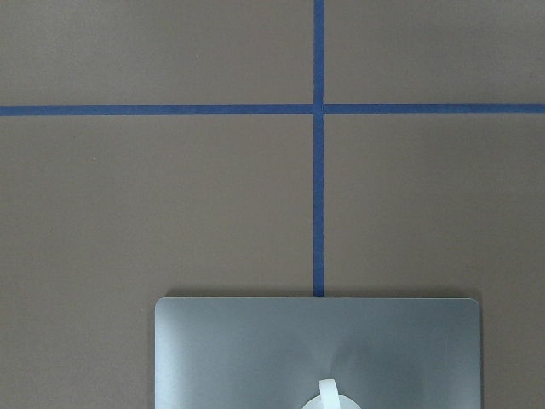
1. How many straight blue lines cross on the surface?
Two
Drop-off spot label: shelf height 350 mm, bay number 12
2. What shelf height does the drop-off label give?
350 mm
3. camera to the laptop lid at (256, 349) distance pls
I need it in m. No need to be exact.
About 0.36 m
4. Depth estimate for the spot at (192, 233), please. I need it in m. No need to be exact.
About 0.38 m
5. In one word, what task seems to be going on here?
Unclear
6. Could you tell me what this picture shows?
It shows a smooth silver-grey panel with rounded corners and a white round piece with a tab on it, lying on a brownish-grey surface marked with blue lines.
